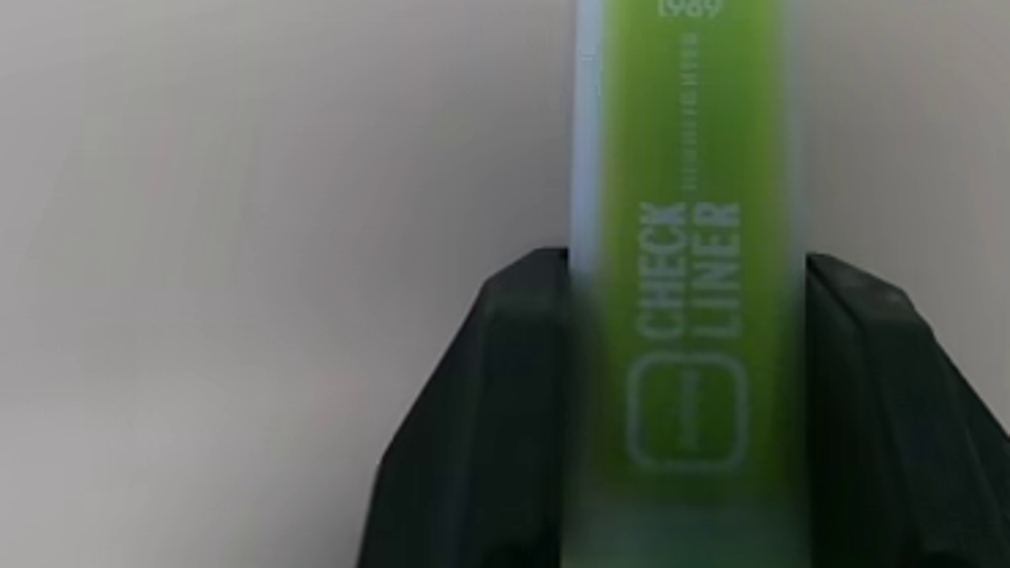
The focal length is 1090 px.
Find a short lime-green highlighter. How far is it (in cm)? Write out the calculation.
Position in the image: (683, 329)
Endpoints: (577, 299), (801, 299)
Size in pixels = 801 − 577 = 224 px
Actual size ≈ 2.1 cm
Distance = focal length × actual size ÷ size in pixels = 1090 × 2.1 ÷ 224 = 10.2 cm
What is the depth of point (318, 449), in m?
0.117
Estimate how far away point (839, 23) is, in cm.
12.5
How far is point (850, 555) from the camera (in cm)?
8.7
